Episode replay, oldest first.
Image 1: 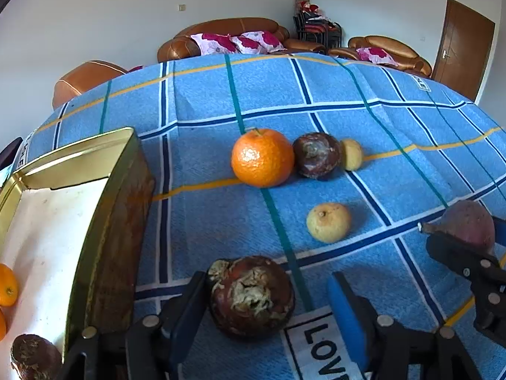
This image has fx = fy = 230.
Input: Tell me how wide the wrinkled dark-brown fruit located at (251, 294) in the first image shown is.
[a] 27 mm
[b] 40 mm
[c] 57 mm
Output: b
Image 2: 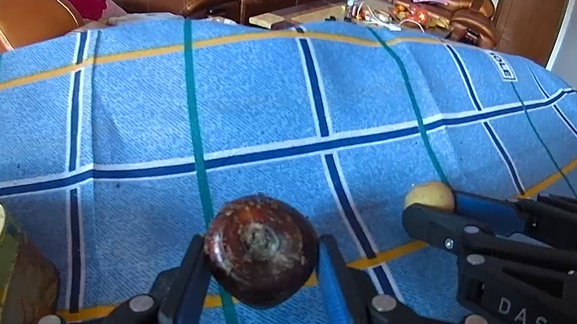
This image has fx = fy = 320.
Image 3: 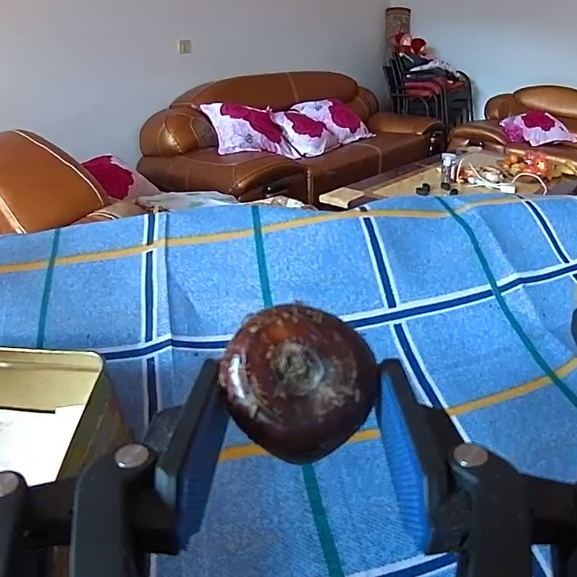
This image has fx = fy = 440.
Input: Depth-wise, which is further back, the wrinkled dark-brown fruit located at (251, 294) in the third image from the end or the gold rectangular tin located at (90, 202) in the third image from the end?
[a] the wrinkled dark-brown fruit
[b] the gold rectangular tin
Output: b
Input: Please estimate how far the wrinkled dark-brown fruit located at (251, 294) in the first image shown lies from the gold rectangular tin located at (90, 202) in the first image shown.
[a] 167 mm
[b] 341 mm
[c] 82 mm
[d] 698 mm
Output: a
